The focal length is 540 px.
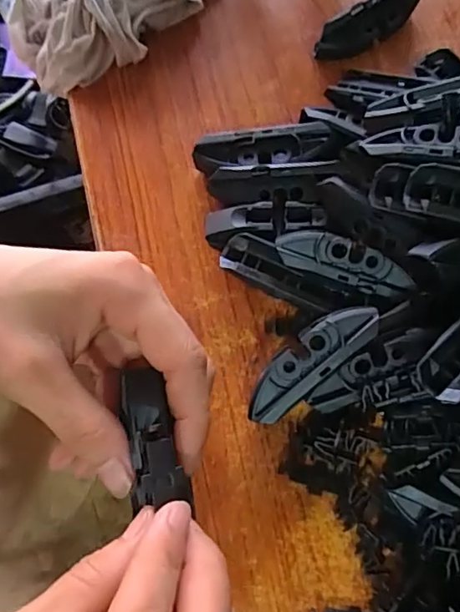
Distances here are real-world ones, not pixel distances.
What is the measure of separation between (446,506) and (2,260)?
0.641 feet

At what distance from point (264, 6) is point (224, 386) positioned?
0.233m

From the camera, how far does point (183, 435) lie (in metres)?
0.189

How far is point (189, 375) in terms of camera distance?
18.8 cm

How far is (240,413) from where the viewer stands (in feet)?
0.829

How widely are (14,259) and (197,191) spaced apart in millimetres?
121

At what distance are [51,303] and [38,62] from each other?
0.665ft

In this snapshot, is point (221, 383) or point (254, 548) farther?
point (221, 383)

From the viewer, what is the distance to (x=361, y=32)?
0.992 ft

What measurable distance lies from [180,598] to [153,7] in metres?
0.296

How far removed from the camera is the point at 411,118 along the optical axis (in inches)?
9.49

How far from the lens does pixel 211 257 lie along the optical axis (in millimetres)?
278

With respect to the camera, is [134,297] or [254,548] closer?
[134,297]

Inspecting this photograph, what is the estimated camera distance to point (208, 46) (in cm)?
32.2

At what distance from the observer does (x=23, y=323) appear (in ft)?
0.603

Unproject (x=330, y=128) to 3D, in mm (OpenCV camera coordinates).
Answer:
(51, -90, 273)

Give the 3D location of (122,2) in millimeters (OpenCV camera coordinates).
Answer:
(-58, -167, 303)

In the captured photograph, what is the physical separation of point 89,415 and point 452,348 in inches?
5.36

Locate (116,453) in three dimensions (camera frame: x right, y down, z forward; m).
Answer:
(-0.039, 0.052, 0.187)

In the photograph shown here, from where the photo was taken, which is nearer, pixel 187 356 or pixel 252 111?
pixel 187 356

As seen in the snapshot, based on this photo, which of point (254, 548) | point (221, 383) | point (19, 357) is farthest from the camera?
point (221, 383)

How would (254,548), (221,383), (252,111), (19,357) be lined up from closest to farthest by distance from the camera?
(19,357) < (254,548) < (221,383) < (252,111)

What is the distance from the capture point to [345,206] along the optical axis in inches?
9.92
